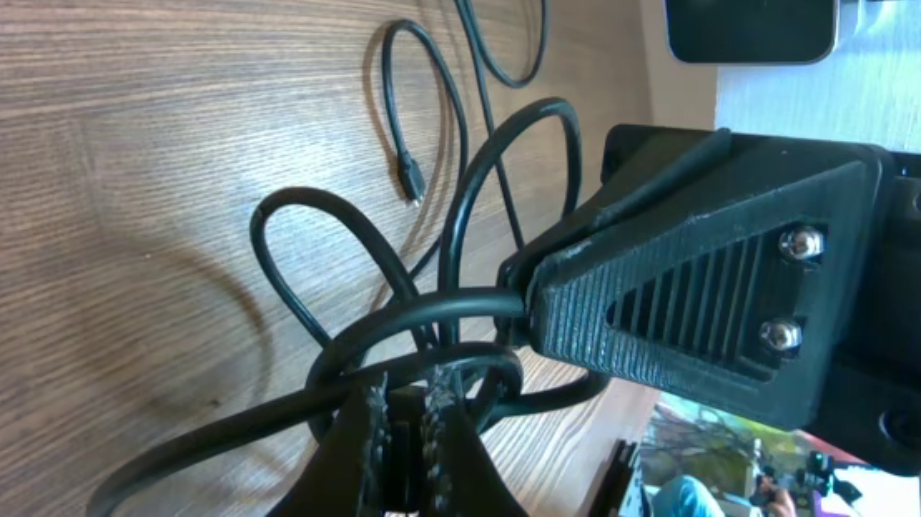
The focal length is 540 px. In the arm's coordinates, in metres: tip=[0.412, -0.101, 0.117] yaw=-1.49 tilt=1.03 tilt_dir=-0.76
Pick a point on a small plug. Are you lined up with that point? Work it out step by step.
Small plug: at (411, 177)
Going straight down, the gripper lands at: (87, 355)
Gap right in the image ≈ 0.171 m
Gap up in the image ≈ 0.093 m
Image right, in the arm's axes = (cos(yaw), sin(yaw)) = (cos(-1.49), sin(-1.49)) = (0.081, -0.997)
Image up, in the arm's axes = (-sin(yaw), cos(yaw)) = (0.997, 0.081)
Move = gap right × image right + gap up × image up = 0.171 × (0.081, -0.997) + 0.093 × (0.997, 0.081) = (0.107, -0.163) m
Goal = tip + move = (0.412, -0.101) + (0.107, -0.163) = (0.519, -0.264) m
Length of the move = √(0.107² + (-0.163)²) = 0.195 m
Lined up (within 0.02 m)? 0.195 ≥ 0.02, so no
